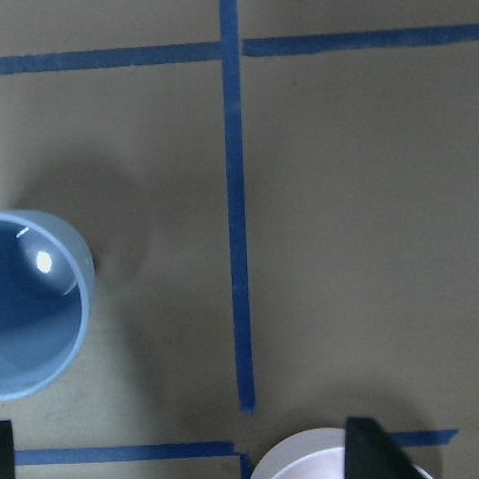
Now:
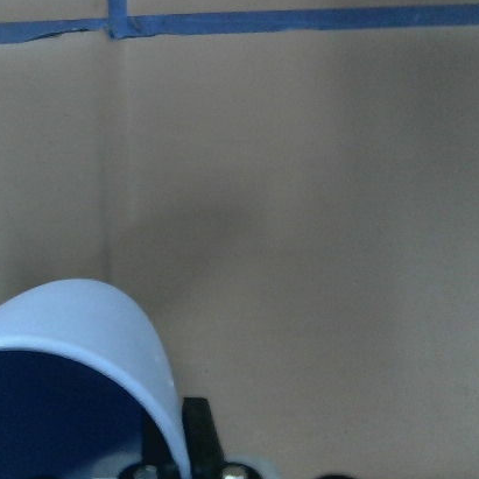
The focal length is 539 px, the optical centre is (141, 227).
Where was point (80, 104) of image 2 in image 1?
out of view
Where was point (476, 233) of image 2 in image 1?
out of view
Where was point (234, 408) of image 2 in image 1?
out of view
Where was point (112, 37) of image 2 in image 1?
out of view
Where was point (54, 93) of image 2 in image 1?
out of view
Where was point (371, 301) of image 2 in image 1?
out of view
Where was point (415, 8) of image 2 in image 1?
out of view
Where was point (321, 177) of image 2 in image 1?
out of view
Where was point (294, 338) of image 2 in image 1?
out of view
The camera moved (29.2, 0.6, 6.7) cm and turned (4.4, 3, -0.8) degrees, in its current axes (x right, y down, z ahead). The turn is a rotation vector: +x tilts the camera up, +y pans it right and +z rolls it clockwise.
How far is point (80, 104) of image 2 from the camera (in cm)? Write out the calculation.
Same point in image 1: out of view, so can't triangulate
Estimated depth ≈ 25.2 cm
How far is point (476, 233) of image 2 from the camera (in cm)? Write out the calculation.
Same point in image 1: out of view, so can't triangulate
Estimated depth ≈ 25.9 cm
